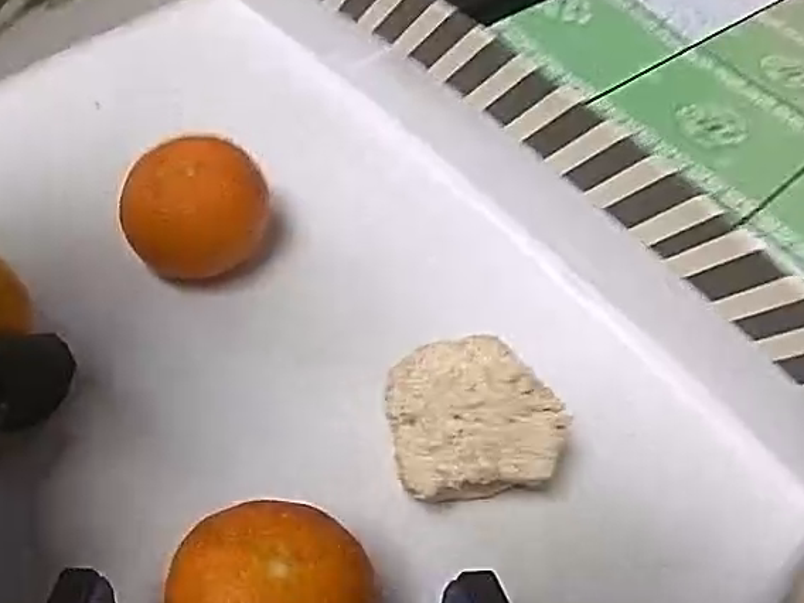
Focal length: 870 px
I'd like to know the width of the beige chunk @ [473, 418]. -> 30mm
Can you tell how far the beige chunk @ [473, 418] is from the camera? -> 144mm
